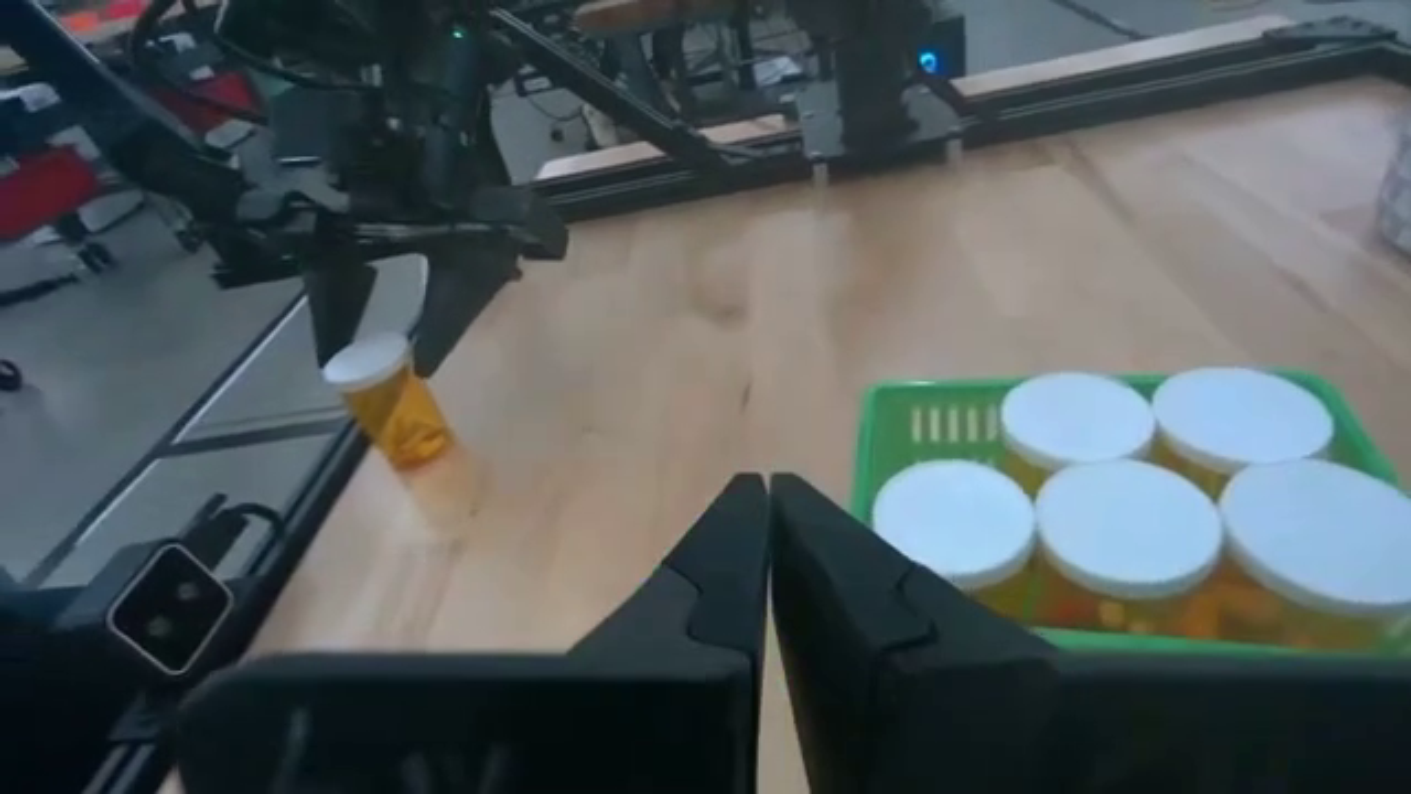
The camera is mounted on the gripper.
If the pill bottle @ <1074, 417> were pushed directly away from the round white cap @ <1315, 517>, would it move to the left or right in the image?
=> Left
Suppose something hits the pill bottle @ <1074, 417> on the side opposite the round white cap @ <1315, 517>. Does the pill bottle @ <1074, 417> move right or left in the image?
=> Right
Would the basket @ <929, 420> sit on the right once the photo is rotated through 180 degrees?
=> No
